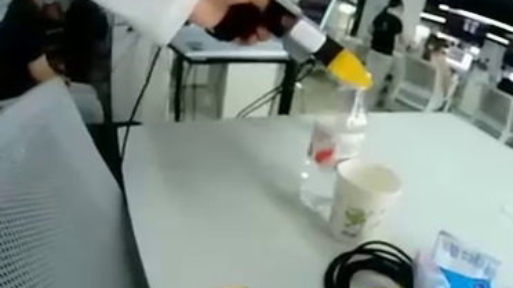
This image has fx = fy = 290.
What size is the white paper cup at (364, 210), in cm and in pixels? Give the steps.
Real size ≈ 8.9 cm
Edges: (360, 240), (371, 163)
Apparent size = √((371 − 360)² + (240 − 163)²) = 78 px
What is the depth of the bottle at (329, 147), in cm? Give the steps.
Real size ≈ 5.2 cm
Edges: (310, 141), (353, 156)
Apparent size = √((353 − 310)² + (156 − 141)²) = 46 px
Distance = focal length × real size ÷ apparent size = 290 × 5.2 ÷ 46 = 32.8 cm
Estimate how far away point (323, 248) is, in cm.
30.7
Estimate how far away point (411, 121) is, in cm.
84.4
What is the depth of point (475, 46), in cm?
292.3
